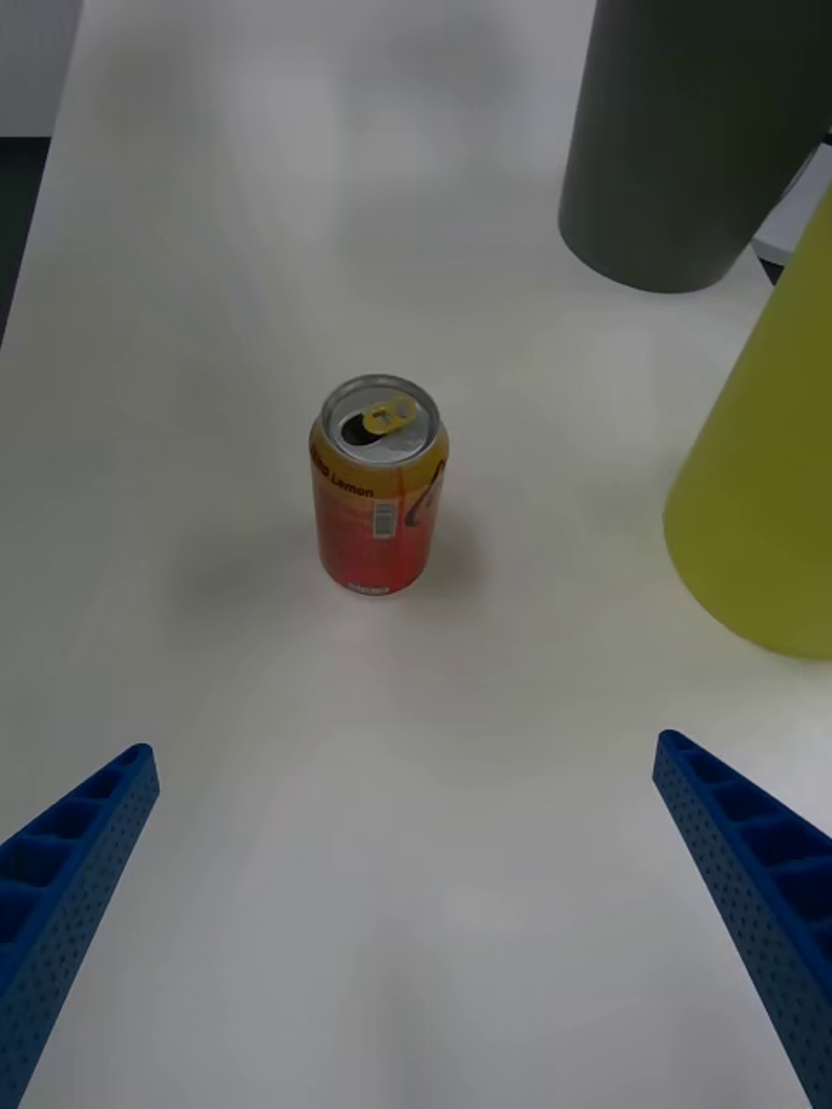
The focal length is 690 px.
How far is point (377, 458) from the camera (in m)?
0.297
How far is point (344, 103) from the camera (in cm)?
65.9
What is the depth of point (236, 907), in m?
0.309
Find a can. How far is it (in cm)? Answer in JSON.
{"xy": [380, 487], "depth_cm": 30.1}
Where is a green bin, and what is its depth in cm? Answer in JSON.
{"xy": [763, 487], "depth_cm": 33.4}
